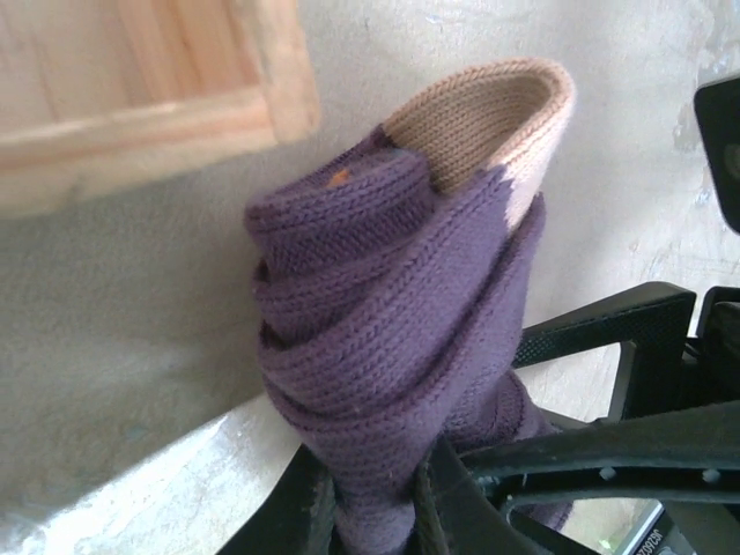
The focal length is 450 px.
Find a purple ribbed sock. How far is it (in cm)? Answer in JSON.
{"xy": [391, 282], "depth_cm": 6.0}
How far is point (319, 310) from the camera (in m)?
0.067
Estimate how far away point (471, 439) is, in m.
0.089
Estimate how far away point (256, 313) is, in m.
0.103
